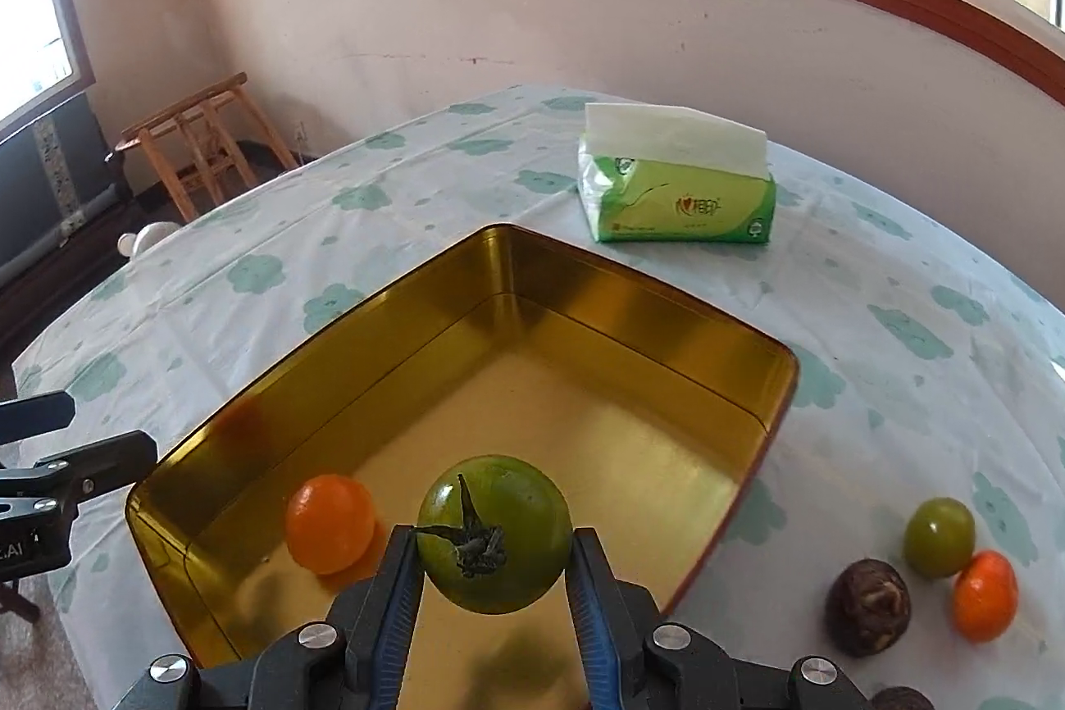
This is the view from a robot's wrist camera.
Q: Where would you grab the dark brown fruit at pixel (869, 607), its right or left side, to pull it out toward the nearest side edge of the image?
A: right
Q: If I'm setting the green tissue pack at pixel (660, 170) down, will it need more room than the green tomato at pixel (496, 555)?
A: yes
Q: Adding atmospheric haze in post, where far objects fade toward gray, which of the dark brown fruit at pixel (869, 607) or the green tissue pack at pixel (660, 170) would fade more toward gray?
A: the green tissue pack
Q: Suppose a life-size photo of the green tomato at pixel (496, 555) is scaled to the real-world size of the green tissue pack at pixel (660, 170). Does it get enlarged?
A: yes
Q: If the robot must leave behind whichever item appears nearer the bottom of the photo, which of the green tomato at pixel (496, 555) or the green tissue pack at pixel (660, 170) does it take?
A: the green tissue pack
Q: If some code reports x(the green tissue pack at pixel (660, 170)) < x(the dark brown fruit at pixel (869, 607)) for this photo, which way across the image, right or left, does its x-axis run?
A: right
